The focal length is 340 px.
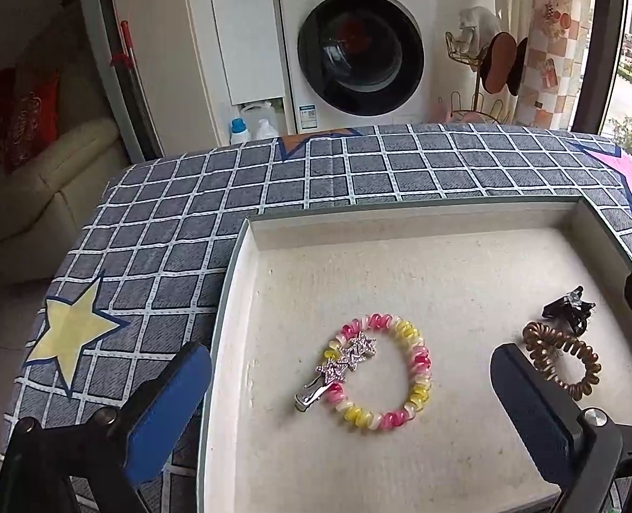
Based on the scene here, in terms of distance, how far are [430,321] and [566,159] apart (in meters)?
0.312

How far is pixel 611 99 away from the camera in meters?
0.735

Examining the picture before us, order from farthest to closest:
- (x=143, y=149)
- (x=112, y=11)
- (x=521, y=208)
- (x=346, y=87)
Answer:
1. (x=346, y=87)
2. (x=143, y=149)
3. (x=112, y=11)
4. (x=521, y=208)

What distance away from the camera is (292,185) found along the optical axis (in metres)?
0.332

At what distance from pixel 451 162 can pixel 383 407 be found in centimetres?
27.4

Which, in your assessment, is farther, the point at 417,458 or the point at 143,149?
the point at 143,149

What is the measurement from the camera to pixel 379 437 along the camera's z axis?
0.157 meters

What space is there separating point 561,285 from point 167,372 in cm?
25.3

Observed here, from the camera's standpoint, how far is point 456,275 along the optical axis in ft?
0.737

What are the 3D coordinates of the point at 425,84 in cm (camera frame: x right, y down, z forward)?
(43.8, -71.5, 120.3)

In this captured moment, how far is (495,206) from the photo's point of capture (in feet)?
0.769

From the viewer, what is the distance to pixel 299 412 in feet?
0.572

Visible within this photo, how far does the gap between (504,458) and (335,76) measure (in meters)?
1.299

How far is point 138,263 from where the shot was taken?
0.284 m

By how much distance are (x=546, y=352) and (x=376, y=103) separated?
1.178 metres

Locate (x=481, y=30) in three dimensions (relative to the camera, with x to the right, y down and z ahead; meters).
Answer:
(0.581, -0.831, 0.907)

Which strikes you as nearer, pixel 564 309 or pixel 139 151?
pixel 564 309

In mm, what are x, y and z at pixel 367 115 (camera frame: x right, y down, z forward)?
(189, -544, 1201)

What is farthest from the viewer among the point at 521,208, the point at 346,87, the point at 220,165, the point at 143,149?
the point at 346,87

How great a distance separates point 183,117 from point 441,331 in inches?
42.19

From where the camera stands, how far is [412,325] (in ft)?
0.637

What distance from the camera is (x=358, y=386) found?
0.180 metres

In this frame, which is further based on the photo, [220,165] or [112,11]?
[112,11]
